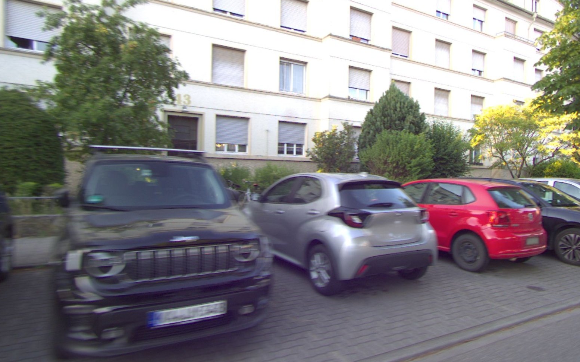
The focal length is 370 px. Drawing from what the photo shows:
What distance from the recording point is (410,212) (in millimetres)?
4709

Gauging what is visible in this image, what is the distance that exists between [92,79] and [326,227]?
26.9 feet

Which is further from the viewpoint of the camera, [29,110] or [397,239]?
[29,110]

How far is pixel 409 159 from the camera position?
13.5 metres

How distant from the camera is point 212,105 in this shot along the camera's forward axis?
16.4m

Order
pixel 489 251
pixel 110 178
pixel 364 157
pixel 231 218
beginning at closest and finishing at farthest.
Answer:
1. pixel 231 218
2. pixel 110 178
3. pixel 489 251
4. pixel 364 157

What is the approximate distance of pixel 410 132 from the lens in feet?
49.2

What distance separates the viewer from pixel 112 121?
10.0 meters

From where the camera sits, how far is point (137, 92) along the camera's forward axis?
10516 millimetres

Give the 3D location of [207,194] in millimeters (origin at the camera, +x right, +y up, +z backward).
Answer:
(-927, -146, -4207)

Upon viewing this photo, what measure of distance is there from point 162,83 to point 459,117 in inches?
779

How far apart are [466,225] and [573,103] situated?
657 centimetres

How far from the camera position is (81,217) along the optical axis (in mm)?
3169

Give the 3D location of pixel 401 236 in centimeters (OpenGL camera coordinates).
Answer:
(142, -67, -461)

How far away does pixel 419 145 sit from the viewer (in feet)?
44.8

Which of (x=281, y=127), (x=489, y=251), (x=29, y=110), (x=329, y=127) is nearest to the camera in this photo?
(x=489, y=251)

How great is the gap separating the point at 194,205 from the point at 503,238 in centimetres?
466

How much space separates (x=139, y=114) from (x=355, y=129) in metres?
11.9

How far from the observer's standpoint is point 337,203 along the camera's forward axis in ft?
15.3

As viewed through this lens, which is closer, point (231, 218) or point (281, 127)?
point (231, 218)

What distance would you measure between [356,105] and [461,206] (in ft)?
45.8

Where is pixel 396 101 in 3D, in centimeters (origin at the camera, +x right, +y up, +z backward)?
(456, 325, -1545)

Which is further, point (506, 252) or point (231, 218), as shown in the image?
point (506, 252)
